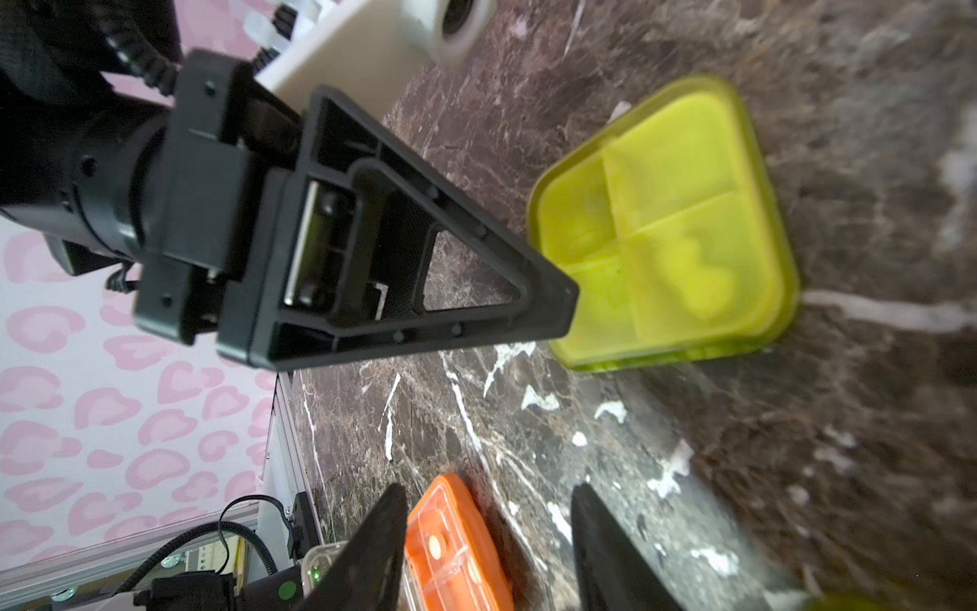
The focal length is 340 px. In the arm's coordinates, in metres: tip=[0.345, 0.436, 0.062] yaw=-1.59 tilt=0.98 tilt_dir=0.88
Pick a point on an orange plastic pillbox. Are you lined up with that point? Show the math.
Orange plastic pillbox: pixel (449, 548)
Going straight down, the gripper lands at: (593, 459)
Gap right in the image ≈ -0.077 m
Gap up in the image ≈ -0.057 m
Image right, in the arm's axes = (cos(yaw), sin(yaw)) = (cos(-1.59), sin(-1.59)) = (-0.019, -1.000)
Image up, in the arm's axes = (-sin(yaw), cos(yaw)) = (1.000, -0.019)
Move = gap right × image right + gap up × image up = -0.077 × (-0.019, -1.000) + (-0.057) × (1.000, -0.019) = (-0.056, 0.078) m
New position = tip + move = (0.345, 0.436) + (-0.056, 0.078) = (0.289, 0.514) m
Distance to move = √((-0.056)² + 0.078²) = 0.096 m
Lined up (within 0.02 m)? 0.096 ≥ 0.02, so no
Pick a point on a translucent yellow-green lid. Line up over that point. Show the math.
Translucent yellow-green lid: pixel (656, 219)
Going straight down, the gripper lands at: (593, 459)
Gap right in the image ≈ 0.033 m
Gap up in the image ≈ 0.075 m
Image right, in the arm's axes = (cos(yaw), sin(yaw)) = (cos(-1.59), sin(-1.59)) = (-0.019, -1.000)
Image up, in the arm's axes = (-sin(yaw), cos(yaw)) = (1.000, -0.019)
Move = gap right × image right + gap up × image up = 0.033 × (-0.019, -1.000) + 0.075 × (1.000, -0.019) = (0.074, -0.034) m
New position = tip + move = (0.345, 0.436) + (0.074, -0.034) = (0.419, 0.402) m
Distance to move = √(0.074² + (-0.034)²) = 0.081 m
Already lined up (within 0.02 m)? 0.081 ≥ 0.02, so no
